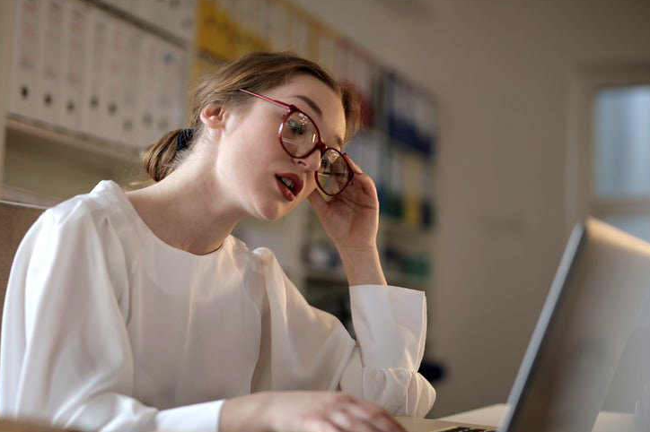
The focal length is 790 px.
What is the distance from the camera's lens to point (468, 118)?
539cm

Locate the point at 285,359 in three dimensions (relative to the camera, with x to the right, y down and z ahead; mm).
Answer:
(-71, 256, 1414)

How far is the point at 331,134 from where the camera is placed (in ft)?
4.41

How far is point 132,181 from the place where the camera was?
160cm

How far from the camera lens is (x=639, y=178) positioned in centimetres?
501

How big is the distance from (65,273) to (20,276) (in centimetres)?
10

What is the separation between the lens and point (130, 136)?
269 cm

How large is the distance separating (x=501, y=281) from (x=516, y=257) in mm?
188

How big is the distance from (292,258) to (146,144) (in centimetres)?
102

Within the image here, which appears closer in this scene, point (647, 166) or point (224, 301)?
point (224, 301)

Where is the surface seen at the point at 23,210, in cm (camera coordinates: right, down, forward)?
(-49, -1, 131)

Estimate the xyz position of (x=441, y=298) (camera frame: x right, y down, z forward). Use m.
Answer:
(0.79, 0.55, 5.37)

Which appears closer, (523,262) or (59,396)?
(59,396)

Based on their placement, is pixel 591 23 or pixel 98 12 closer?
pixel 98 12

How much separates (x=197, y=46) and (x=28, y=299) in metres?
2.12

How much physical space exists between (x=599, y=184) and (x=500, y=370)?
1.36 m

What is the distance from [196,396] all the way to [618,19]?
182 inches

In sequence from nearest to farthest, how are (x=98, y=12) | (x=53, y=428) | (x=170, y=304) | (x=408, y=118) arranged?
(x=53, y=428), (x=170, y=304), (x=98, y=12), (x=408, y=118)

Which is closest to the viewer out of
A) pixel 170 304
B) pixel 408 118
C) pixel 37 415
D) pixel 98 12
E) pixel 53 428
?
pixel 53 428

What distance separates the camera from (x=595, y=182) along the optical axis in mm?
5115

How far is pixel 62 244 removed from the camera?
1.03 m

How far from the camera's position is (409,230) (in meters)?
5.04

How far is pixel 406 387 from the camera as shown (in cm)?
141
